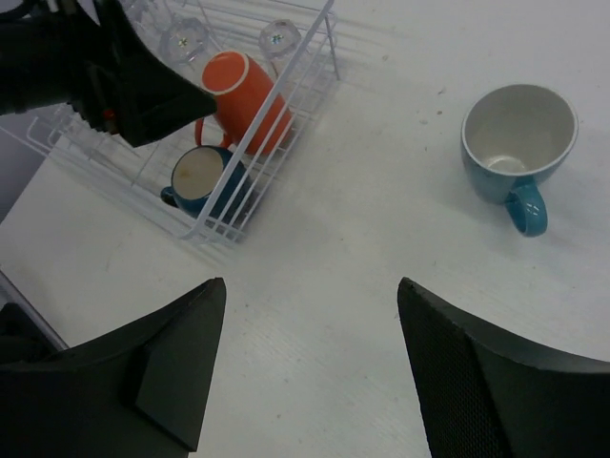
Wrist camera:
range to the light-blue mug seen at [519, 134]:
33.8 cm
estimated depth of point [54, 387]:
5.3 cm
